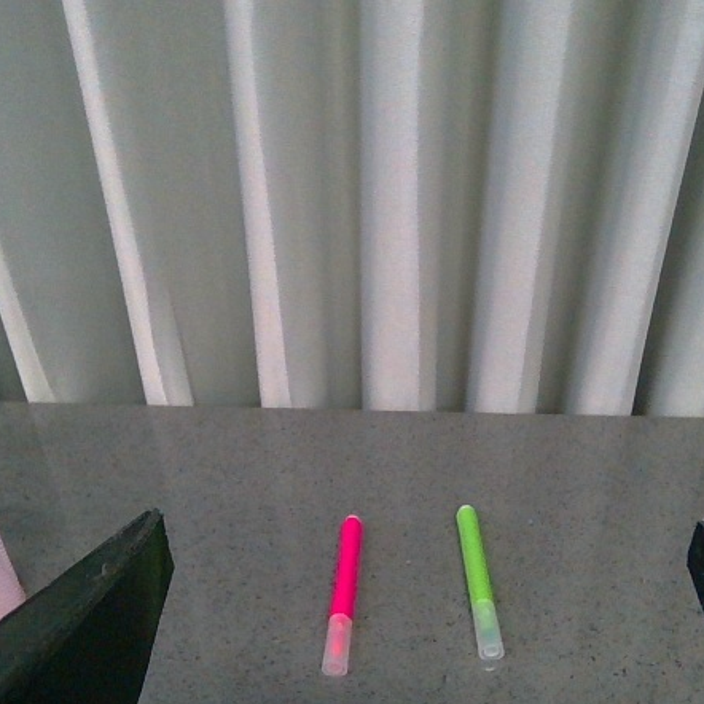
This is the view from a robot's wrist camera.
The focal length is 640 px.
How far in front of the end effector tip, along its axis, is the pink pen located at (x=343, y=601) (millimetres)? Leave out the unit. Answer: 215
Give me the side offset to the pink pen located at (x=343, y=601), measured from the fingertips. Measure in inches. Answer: left 1
